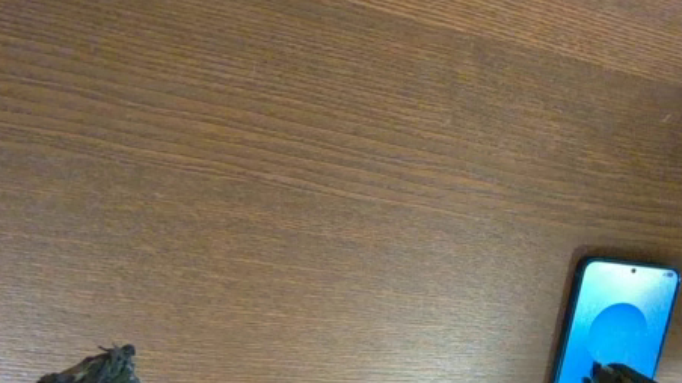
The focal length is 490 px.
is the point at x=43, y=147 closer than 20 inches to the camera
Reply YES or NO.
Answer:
YES
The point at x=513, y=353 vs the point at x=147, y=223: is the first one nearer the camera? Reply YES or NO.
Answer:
NO
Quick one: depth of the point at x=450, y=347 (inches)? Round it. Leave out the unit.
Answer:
12
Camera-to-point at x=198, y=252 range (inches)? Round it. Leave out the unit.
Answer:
11
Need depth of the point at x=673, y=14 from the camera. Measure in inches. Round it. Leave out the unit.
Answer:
12
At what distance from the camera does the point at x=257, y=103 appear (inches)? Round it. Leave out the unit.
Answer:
10
